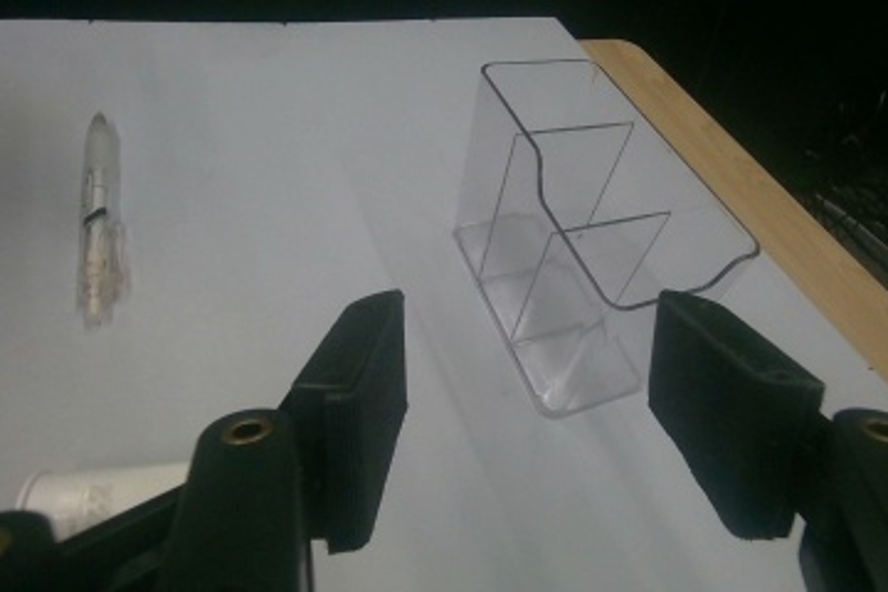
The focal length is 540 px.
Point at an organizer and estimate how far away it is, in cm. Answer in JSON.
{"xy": [595, 228], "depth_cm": 21.7}
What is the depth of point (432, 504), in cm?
21.5
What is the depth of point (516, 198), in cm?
23.1
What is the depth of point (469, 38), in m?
0.461
